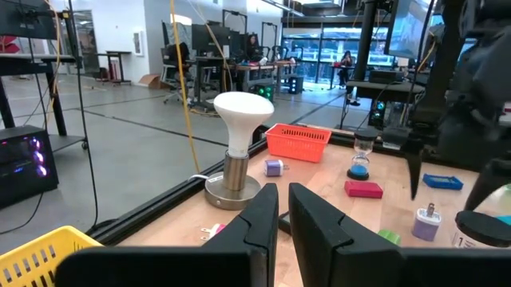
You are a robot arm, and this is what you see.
TCP centering move for the black round cap at 489,230:
right by 8.0 in; down by 3.9 in
the black round cap at 489,230 range from camera:
9.3 in
